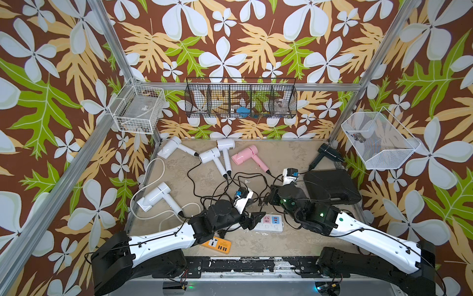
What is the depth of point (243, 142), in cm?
122.1
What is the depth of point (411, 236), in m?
0.68
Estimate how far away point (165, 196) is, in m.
0.93
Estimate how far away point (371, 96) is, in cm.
91.4
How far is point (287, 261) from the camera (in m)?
0.78
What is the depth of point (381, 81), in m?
0.83
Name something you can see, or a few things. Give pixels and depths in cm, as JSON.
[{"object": "pink hair dryer", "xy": [249, 152], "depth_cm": 109.4}, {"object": "black wire basket", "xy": [258, 98], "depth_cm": 99.5}, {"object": "metal clip in basket", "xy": [358, 136], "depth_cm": 87.4}, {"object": "black hair dryer", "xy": [325, 149], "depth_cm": 111.0}, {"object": "blue object in basket", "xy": [244, 112], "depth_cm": 96.0}, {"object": "black plastic tool case", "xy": [330, 187], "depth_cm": 93.1}]
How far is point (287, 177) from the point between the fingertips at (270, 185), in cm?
11.0
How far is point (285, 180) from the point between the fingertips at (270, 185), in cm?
11.0
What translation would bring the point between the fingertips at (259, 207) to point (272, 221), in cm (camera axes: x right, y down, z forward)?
7.8, 10.4, 13.0
